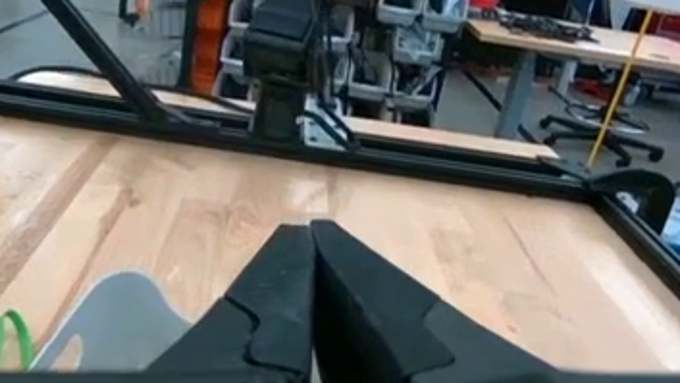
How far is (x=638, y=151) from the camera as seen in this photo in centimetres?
355.5

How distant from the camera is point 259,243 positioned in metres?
0.52

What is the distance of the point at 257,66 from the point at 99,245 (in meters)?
0.28

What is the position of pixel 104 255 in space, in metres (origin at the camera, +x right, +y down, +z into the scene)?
(-0.180, 0.049, 0.460)

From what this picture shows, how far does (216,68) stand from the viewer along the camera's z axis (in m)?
2.38

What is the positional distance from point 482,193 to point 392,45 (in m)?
1.57

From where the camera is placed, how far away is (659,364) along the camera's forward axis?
0.49 meters

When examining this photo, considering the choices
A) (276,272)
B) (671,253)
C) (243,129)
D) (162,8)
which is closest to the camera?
(276,272)

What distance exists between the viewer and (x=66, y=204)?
20.14 inches

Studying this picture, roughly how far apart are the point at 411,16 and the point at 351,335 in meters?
2.09

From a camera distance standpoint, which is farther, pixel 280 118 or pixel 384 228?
pixel 280 118

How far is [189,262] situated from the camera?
47.7 cm

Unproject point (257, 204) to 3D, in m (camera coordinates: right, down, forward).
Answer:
(-0.079, 0.012, 0.581)

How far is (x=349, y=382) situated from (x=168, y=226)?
0.46 meters

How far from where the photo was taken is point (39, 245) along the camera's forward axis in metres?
0.45

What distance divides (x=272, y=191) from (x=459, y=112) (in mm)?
2749

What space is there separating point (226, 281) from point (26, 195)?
7.99 inches

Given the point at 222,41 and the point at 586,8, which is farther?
the point at 586,8

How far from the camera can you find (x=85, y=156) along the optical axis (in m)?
0.60

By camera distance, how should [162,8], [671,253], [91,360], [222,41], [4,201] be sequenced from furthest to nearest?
[162,8] → [222,41] → [671,253] → [4,201] → [91,360]

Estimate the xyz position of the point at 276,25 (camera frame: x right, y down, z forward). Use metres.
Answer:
(-0.067, -0.173, 0.636)

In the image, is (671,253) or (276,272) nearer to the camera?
(276,272)

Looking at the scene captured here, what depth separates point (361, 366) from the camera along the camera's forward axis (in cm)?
7.3
